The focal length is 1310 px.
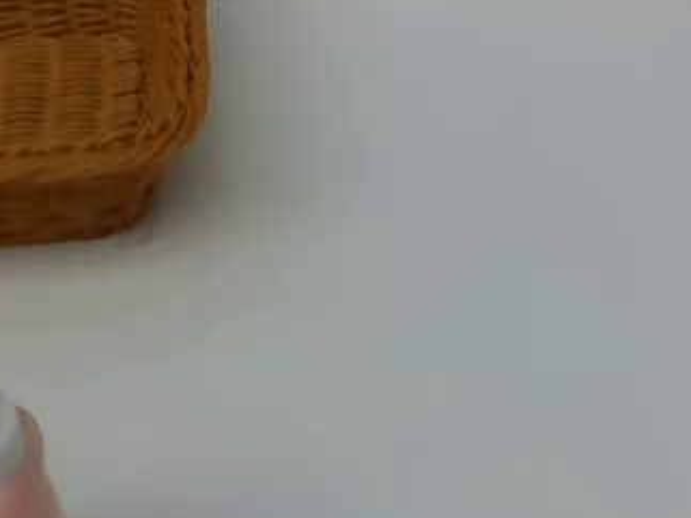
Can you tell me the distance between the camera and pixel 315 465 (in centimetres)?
47.0

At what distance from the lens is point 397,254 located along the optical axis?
1.802 ft

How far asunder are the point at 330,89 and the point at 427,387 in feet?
0.62

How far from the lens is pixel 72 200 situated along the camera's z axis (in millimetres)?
525

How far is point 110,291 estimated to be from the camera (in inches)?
20.96

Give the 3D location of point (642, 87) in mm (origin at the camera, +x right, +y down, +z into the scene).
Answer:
(138, -80, 632)

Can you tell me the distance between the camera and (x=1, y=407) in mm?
346

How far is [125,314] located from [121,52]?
0.18 m

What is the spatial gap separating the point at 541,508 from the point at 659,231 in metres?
0.16

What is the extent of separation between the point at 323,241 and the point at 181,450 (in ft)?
0.40

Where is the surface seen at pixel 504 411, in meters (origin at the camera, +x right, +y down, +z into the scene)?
(0.059, 0.057, 0.488)

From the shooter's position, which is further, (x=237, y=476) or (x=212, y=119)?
(x=212, y=119)

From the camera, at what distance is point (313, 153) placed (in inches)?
23.51

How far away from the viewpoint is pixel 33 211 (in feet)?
1.73

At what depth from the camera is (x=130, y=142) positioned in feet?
1.68

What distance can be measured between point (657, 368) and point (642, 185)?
0.348 feet

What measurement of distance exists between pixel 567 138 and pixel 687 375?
14.4cm

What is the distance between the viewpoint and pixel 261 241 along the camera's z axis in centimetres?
55.5

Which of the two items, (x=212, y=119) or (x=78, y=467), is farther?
(x=212, y=119)

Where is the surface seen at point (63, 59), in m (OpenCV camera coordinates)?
(-0.139, -0.098, 0.645)

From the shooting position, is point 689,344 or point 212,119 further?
point 212,119
